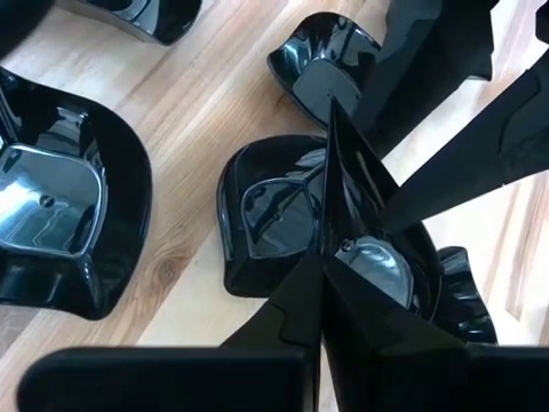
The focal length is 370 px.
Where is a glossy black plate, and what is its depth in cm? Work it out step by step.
Location: (37, 184)
Endpoints: (13, 303), (48, 88)
Apparent span = √((48 - 13)² + (303 - 88)²) = 218 px
Physical span ≈ 9.8 cm
Depth = focal length · physical span / apparent span = 370 · 9.8 / 218 = 16.6 cm
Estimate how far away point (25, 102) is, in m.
0.168
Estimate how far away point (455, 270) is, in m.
0.248
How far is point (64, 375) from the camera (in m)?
0.035
